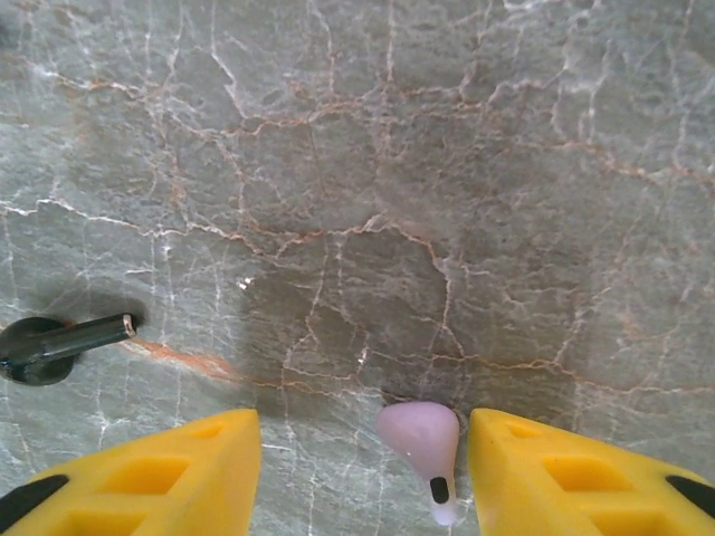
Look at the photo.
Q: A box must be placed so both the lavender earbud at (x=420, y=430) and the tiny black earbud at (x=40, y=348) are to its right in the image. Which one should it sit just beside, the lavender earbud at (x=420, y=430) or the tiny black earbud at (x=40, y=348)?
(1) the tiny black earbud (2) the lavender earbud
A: (1)
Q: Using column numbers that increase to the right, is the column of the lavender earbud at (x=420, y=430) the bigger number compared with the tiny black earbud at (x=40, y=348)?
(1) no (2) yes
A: (2)
